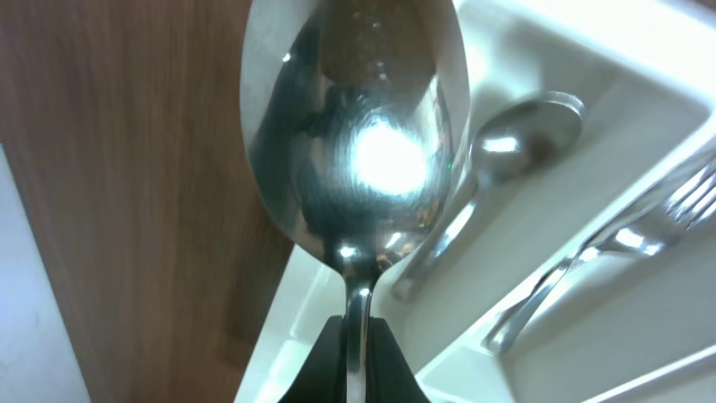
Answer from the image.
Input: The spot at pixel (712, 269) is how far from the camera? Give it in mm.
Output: Around 194 mm
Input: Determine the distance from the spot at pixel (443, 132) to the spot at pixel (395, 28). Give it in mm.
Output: Around 22 mm
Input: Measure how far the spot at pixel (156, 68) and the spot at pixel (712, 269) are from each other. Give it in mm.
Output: Around 330 mm
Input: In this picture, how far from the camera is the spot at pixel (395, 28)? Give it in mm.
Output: Around 66 mm
